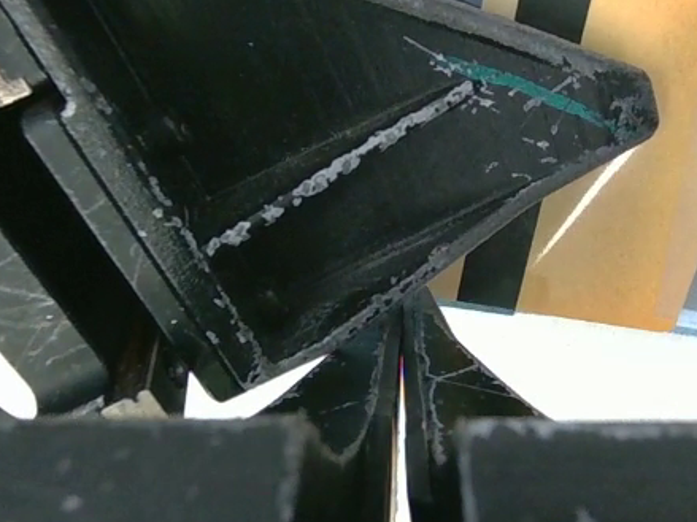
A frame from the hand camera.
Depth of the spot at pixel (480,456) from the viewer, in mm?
33
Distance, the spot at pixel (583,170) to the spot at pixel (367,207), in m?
0.038
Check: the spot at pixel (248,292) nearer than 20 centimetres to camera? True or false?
True
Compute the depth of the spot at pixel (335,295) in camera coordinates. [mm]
109
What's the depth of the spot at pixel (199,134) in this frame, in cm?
9.6
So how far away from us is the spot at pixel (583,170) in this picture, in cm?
11.3
